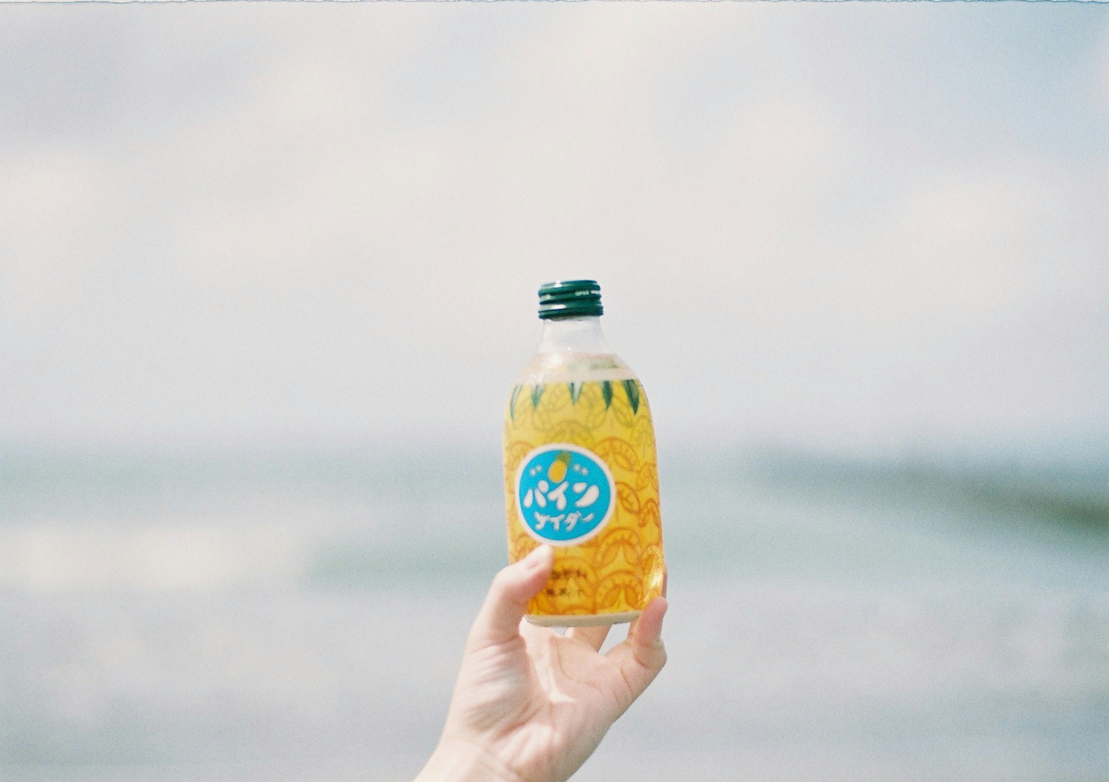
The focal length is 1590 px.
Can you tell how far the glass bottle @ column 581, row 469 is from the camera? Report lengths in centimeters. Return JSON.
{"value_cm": 72.0}
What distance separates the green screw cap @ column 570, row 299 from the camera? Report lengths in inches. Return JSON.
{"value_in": 29.1}
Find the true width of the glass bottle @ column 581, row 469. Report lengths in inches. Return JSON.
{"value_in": 2.7}
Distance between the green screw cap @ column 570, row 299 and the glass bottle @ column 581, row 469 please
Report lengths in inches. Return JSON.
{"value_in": 3.2}
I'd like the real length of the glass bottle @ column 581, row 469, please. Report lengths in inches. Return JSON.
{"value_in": 6.2}
